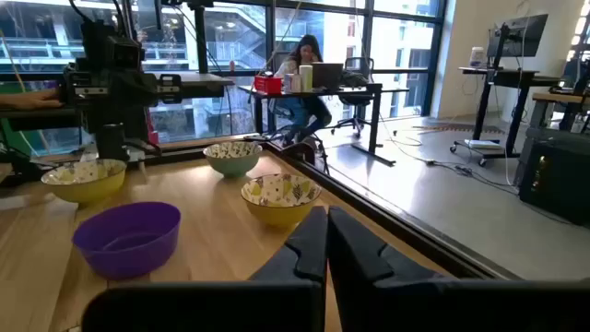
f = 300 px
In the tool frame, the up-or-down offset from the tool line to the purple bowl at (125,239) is 7.0 inches down.
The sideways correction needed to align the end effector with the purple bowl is 9.8 inches to the left.
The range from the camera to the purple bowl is 16.0 inches.
